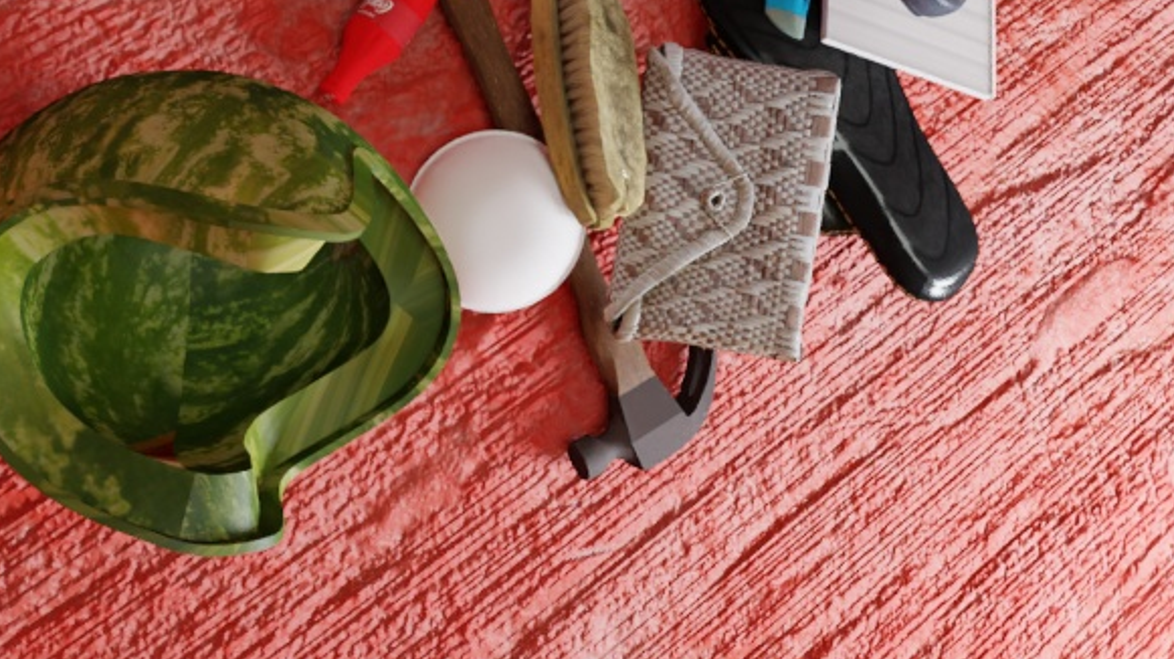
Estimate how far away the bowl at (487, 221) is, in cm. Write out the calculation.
Edge pixels: (465, 134), (537, 303)
Physical span ~ 10.8 cm
Span in pixels = sqrt((537 - 465)**2 + (303 - 134)**2) = 184 px
Focal length ~ 1850 px
Depth = focal length * physical span / span in pixels = 1850 * 10.8 / 184 = 108.6 cm
